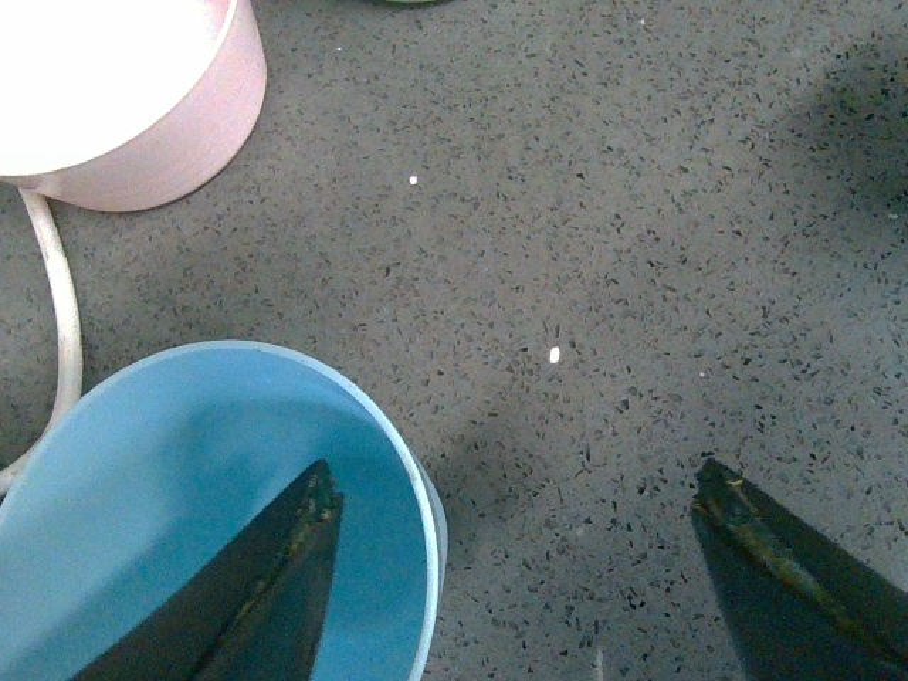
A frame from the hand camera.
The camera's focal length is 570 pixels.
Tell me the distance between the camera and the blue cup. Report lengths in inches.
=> 4.9 inches or so.
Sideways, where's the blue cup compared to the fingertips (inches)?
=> Best guess: 2.8 inches left.
